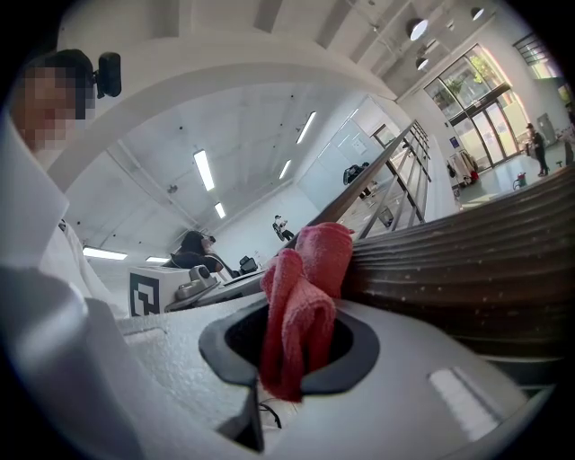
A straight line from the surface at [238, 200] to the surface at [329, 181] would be 3.84 meters long.
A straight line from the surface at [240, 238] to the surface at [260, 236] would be 0.80 meters long.
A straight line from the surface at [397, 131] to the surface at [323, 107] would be 3.50 meters long.
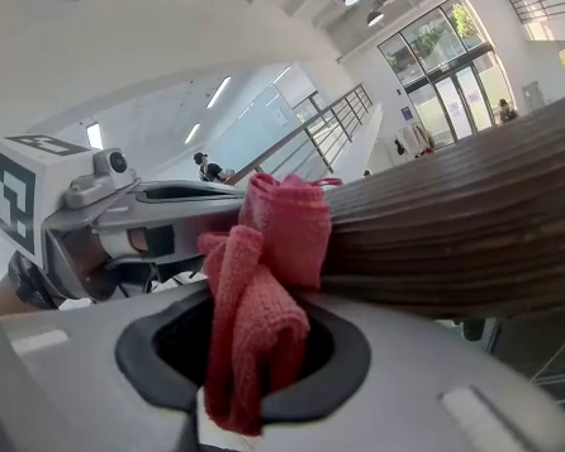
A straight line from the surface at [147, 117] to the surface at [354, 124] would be 5.24 meters long.
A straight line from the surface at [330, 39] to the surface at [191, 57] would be 5.91 meters long.
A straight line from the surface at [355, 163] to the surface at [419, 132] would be 4.56 meters long.
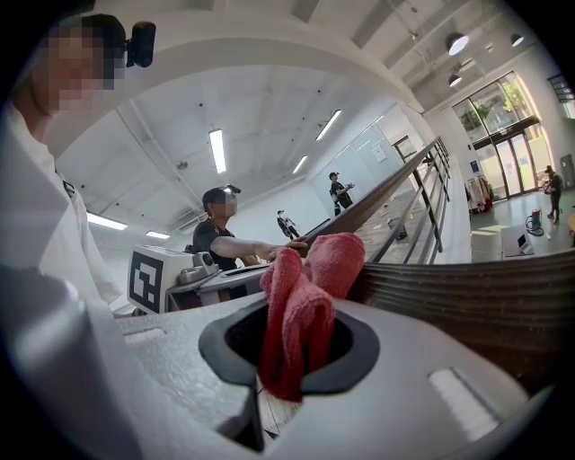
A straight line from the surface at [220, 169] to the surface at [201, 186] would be 1.88 meters long.
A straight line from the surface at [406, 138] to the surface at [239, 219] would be 8.29 meters long.
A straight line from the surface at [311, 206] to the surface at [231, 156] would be 3.47 meters long.
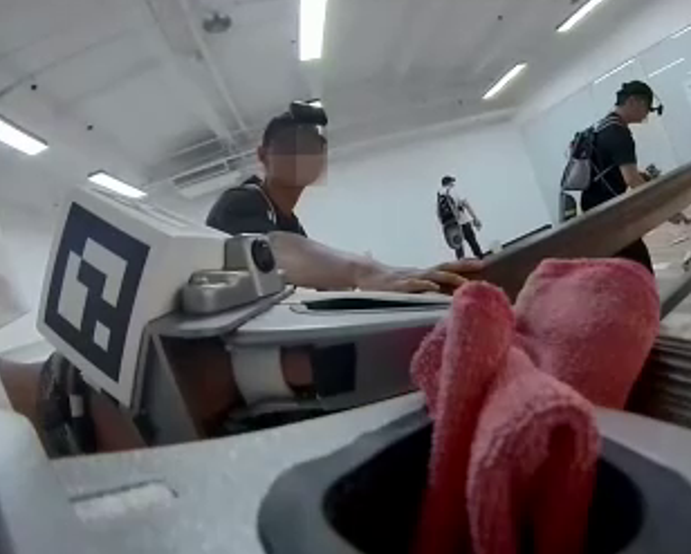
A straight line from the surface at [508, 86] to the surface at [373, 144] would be 2.66 meters long.
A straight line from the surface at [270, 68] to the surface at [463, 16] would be 2.57 meters long.
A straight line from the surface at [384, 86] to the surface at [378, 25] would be 1.57 meters long.
